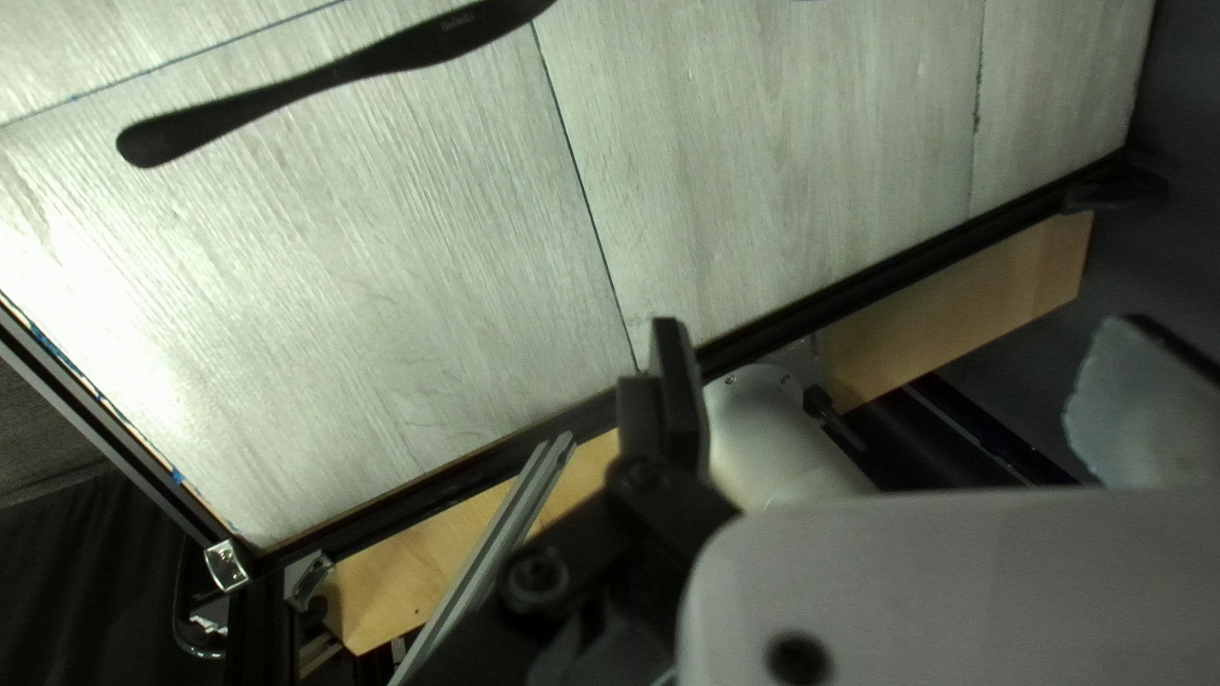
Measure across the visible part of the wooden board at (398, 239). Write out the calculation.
Real size ≈ 30.3 cm
Edges: (71, 360), (575, 174)
Apparent size = √((575 - 71)² + (360 - 174)²) = 537 px
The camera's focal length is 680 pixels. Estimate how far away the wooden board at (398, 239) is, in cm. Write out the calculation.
Depth = focal length · real size / apparent size = 680 · 30.3 / 537 = 38.4 cm
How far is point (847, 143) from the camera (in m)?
0.485
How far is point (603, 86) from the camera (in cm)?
40.1
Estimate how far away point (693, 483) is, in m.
0.106
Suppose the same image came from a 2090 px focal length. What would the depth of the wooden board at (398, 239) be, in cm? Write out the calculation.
Depth = focal length · real size / apparent size = 2090 · 30.3 / 537 = 117.9 cm
